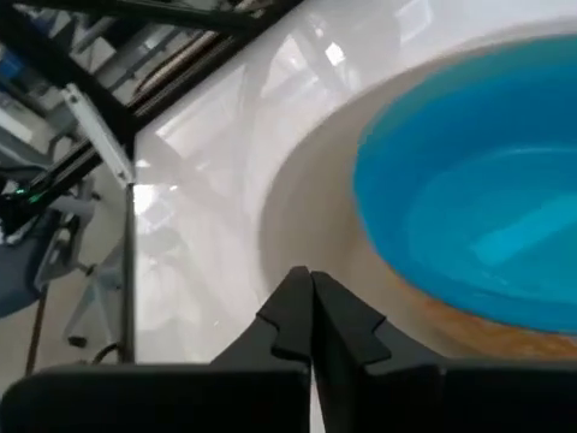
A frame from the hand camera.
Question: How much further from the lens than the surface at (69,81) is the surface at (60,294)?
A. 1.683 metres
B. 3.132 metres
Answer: A

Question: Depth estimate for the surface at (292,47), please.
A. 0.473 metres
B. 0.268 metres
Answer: A

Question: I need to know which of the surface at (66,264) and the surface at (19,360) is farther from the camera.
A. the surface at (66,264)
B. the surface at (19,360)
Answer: B

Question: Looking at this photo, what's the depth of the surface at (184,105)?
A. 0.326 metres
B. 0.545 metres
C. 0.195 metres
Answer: B

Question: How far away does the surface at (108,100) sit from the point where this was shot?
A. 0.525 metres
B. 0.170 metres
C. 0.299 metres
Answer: A

